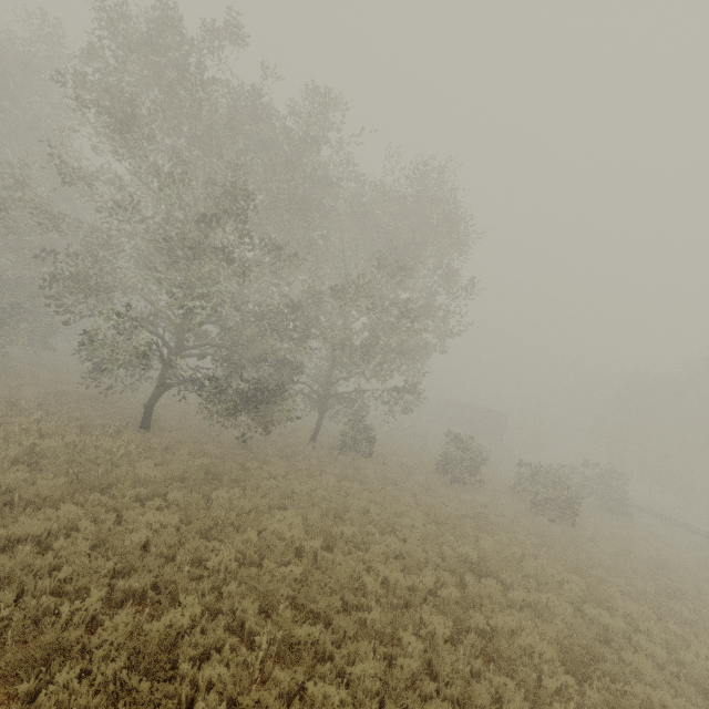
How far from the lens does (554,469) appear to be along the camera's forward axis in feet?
83.9

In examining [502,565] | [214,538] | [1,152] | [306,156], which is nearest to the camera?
[214,538]

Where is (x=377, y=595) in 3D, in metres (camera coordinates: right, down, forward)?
(0.51, 5.41, 7.96)

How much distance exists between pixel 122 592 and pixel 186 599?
1328 mm

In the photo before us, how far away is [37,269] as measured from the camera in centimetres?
2186

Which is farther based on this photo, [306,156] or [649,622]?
[306,156]

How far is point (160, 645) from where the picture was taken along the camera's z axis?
5.02 meters

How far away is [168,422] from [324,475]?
9311 millimetres

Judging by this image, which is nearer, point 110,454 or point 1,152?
point 110,454

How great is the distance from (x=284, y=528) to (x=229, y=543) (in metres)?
1.51

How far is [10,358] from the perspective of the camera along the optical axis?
24.5 m

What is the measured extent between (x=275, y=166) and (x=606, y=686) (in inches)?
741

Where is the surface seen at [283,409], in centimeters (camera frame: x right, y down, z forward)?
(-318, 244, 1576)

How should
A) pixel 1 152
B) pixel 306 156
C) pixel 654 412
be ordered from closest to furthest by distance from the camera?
pixel 306 156, pixel 1 152, pixel 654 412

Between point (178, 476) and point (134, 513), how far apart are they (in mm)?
2677

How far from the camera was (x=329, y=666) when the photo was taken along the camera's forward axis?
231 inches

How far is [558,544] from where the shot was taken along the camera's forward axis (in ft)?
48.5

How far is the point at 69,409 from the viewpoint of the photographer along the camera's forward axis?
16375 mm

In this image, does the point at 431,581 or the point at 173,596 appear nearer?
the point at 173,596

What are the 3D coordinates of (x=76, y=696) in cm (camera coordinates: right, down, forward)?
(-345, 424, 440)
